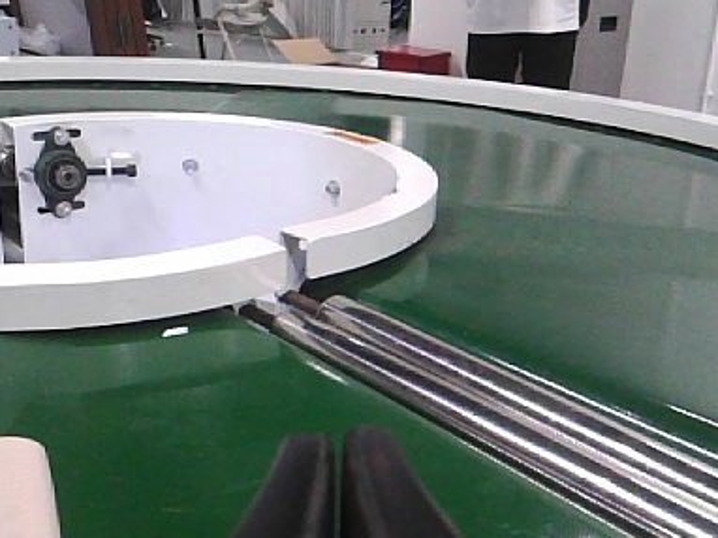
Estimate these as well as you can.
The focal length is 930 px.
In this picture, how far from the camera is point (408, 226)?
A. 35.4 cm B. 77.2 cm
B
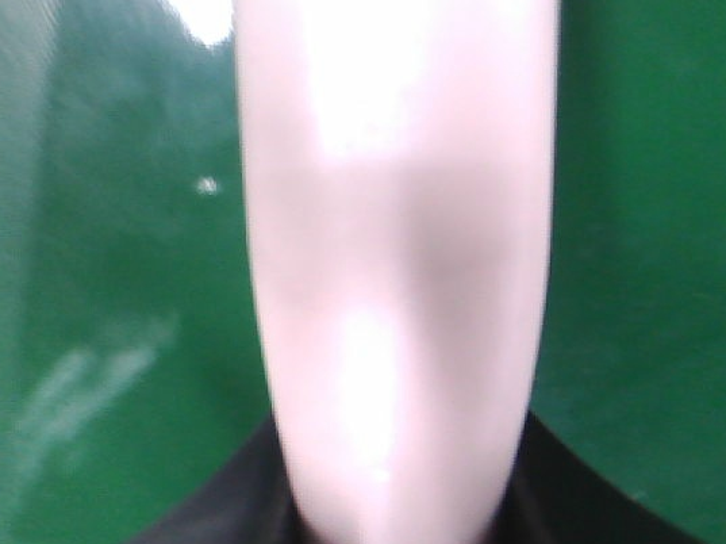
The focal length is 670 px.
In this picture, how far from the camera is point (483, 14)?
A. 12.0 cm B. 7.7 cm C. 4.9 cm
B
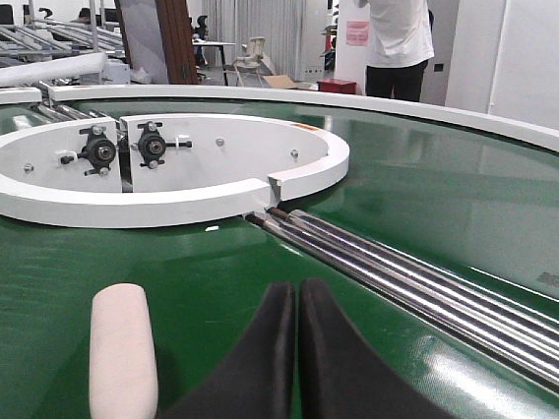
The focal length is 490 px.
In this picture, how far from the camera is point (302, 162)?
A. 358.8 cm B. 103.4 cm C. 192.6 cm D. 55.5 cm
B
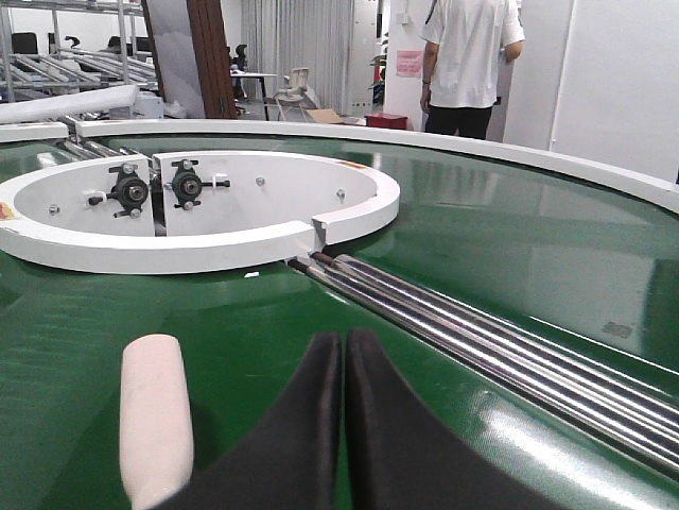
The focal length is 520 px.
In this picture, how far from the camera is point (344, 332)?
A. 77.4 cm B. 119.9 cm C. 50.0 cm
C
